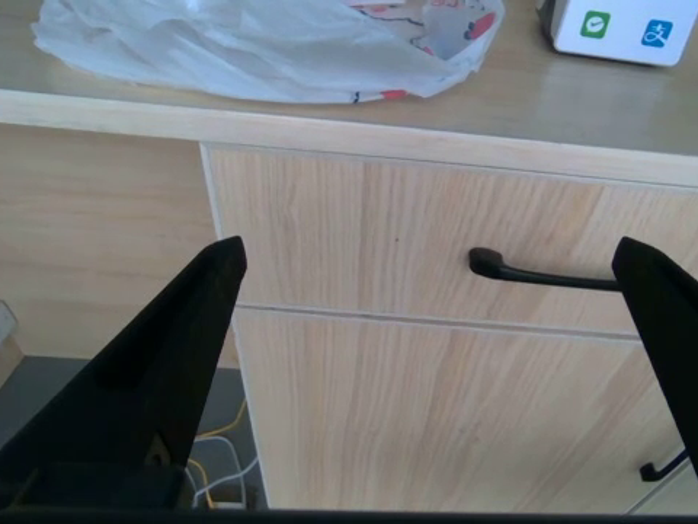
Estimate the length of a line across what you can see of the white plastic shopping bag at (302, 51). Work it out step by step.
Real size: about 24.8 cm
Edges: (44, 51), (486, 51)
Size in pixels = 486 - 44 = 442 px
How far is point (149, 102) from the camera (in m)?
0.248
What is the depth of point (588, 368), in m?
0.397
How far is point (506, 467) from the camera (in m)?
0.515
